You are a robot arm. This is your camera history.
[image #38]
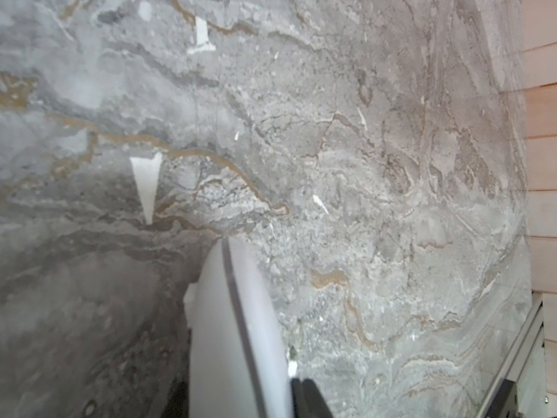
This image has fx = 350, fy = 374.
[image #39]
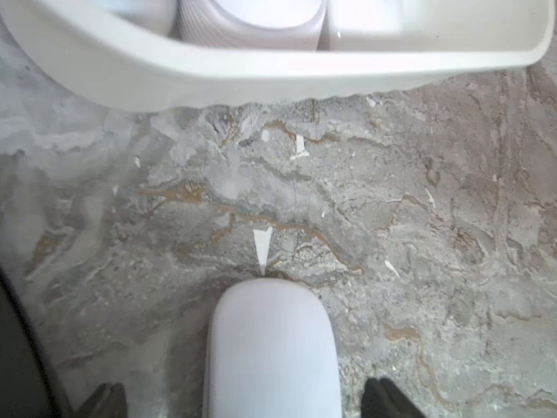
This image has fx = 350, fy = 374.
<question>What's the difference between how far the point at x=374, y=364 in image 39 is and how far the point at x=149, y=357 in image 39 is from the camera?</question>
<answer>About 6.2 cm</answer>
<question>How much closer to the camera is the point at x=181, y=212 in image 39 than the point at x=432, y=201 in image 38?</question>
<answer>12.0 cm</answer>
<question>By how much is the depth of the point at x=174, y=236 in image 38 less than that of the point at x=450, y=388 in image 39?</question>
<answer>11.3 cm</answer>
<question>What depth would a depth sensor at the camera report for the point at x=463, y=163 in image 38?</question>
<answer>About 29.5 cm</answer>
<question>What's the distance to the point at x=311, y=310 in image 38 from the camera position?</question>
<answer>About 15.3 cm</answer>
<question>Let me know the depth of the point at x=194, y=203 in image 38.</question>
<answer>About 10.8 cm</answer>
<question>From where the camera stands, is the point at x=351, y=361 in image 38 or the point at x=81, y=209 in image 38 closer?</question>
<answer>The point at x=81, y=209 in image 38</answer>
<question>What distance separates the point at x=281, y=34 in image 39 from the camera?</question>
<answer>About 11.9 cm</answer>
